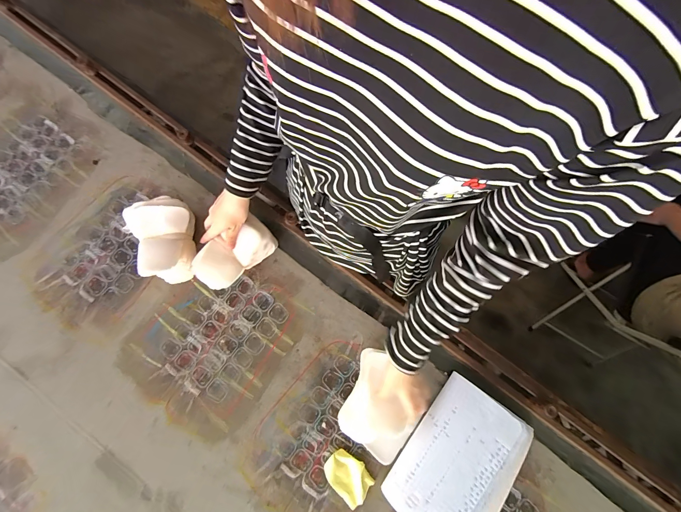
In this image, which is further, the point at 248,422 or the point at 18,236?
the point at 18,236

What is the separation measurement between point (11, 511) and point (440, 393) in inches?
32.10

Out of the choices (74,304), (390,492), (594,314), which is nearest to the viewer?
(390,492)

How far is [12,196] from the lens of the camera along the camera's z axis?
665 millimetres

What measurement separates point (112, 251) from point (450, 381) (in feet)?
2.458

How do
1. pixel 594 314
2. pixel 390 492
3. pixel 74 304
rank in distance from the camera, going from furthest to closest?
pixel 594 314 > pixel 74 304 > pixel 390 492

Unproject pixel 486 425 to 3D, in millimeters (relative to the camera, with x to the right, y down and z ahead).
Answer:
(256, 297, 524)

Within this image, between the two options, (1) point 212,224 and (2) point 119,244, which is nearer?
(1) point 212,224

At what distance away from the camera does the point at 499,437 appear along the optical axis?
521 millimetres

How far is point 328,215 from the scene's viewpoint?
43.2 cm

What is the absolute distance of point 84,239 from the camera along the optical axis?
64.3 centimetres

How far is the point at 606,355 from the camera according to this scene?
1.331m

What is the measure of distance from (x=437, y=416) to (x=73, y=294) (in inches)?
30.35

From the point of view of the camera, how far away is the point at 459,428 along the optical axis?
53.1 centimetres

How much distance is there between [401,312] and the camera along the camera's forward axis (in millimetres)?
596

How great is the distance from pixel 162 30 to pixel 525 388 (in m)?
2.328

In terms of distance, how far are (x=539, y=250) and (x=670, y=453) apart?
1605mm

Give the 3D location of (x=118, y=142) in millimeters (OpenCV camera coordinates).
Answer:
(-515, -264, 696)

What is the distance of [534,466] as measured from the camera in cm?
57.1

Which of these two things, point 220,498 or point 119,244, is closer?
point 220,498

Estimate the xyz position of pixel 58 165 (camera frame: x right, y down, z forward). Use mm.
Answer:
(-643, -206, 682)

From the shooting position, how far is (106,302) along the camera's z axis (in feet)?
2.048

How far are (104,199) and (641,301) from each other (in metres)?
1.502
